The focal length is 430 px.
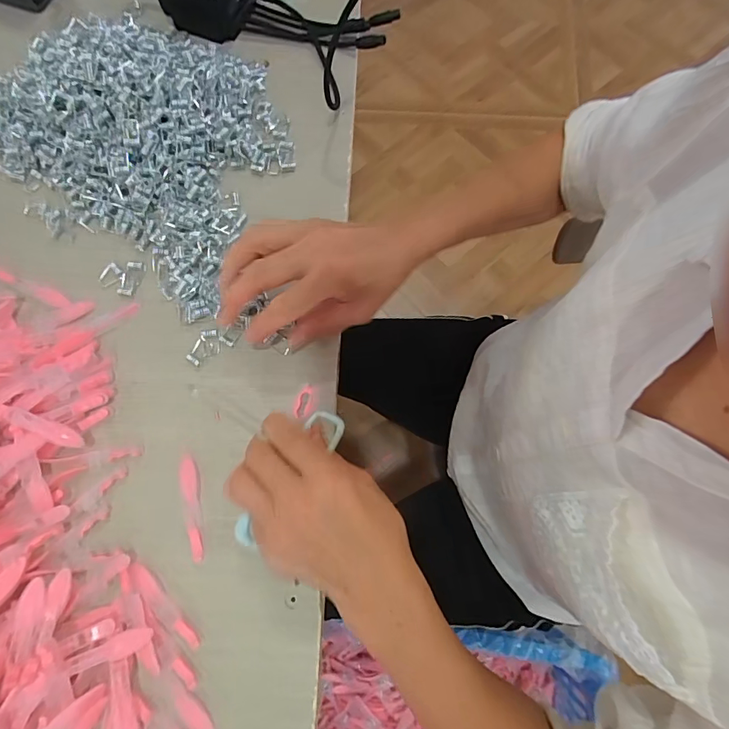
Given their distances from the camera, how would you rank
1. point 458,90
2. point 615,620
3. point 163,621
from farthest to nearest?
point 458,90
point 163,621
point 615,620

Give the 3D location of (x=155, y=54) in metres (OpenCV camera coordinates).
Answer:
(-0.197, -0.291, 0.402)

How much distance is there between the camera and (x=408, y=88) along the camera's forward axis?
1314 millimetres

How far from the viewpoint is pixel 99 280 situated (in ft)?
1.256

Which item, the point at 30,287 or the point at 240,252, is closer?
the point at 240,252

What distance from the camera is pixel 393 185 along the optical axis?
1.231 m

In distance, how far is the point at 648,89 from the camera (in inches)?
11.31

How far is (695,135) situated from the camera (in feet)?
0.802

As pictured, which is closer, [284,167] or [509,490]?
[509,490]

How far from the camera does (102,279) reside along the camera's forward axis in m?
0.382

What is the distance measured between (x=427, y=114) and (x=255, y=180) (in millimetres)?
1099

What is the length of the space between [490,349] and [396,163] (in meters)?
0.942

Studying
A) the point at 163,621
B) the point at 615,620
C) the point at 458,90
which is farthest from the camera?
the point at 458,90

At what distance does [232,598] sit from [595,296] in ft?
1.083

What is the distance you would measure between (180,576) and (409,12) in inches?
66.44

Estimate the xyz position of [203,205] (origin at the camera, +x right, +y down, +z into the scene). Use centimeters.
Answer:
(-14.8, -14.7, 39.3)

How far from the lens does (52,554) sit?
317 millimetres

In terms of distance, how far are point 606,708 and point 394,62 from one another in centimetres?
155.6

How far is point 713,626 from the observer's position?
7.99 inches

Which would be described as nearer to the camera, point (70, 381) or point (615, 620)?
point (615, 620)

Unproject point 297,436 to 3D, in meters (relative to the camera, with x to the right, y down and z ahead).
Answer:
(-0.044, 0.048, 0.285)

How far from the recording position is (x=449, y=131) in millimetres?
1292

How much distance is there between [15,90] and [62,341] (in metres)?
0.247
